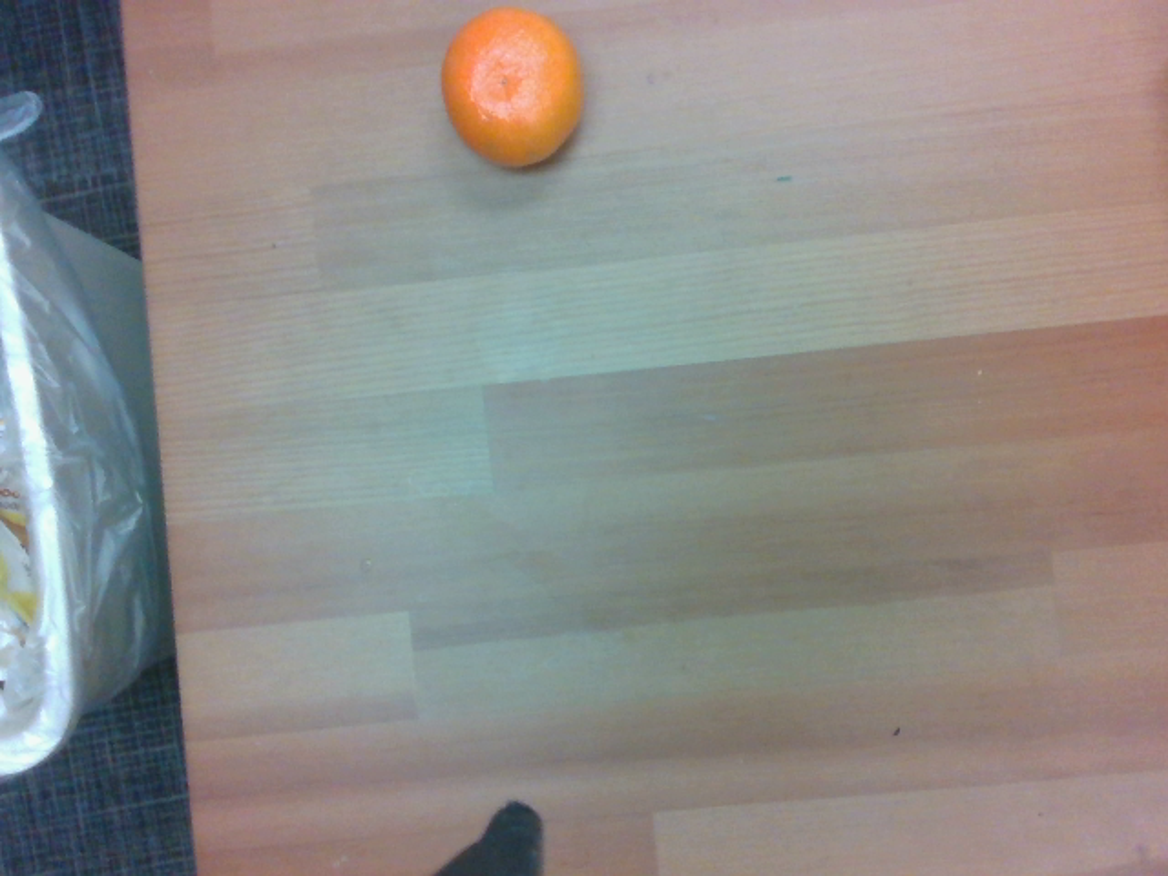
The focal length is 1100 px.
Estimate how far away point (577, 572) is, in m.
0.434
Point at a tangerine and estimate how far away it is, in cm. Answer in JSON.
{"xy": [513, 83], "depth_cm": 40.9}
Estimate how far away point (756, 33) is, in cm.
44.1
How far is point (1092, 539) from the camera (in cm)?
42.9
